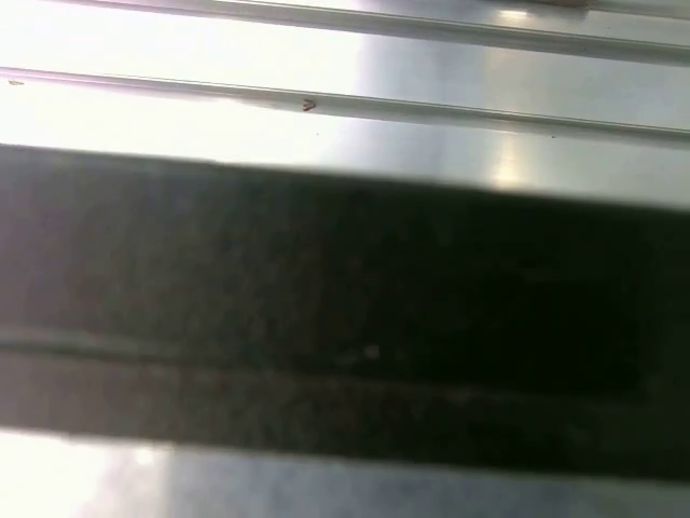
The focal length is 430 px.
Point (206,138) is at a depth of 19 centimetres.
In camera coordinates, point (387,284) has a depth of 19 centimetres.
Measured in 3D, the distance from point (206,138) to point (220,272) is 6 centimetres.
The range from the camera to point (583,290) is 19 centimetres.
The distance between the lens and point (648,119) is 20 centimetres.
